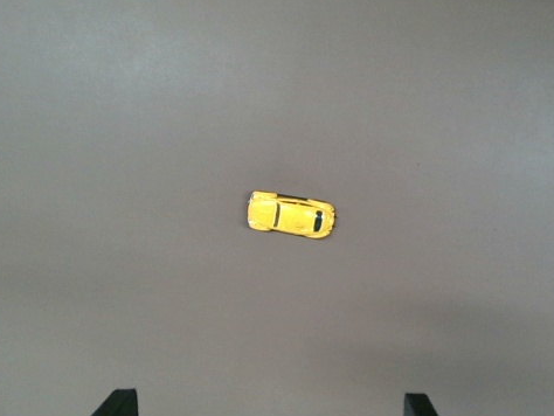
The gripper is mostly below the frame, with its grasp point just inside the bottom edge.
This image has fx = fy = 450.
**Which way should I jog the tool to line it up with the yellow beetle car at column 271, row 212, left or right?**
I'd say left.

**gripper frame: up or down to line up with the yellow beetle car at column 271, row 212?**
It's up in the gripper's frame.

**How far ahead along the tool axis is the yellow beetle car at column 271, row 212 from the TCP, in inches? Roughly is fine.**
15 inches from the fingertips.

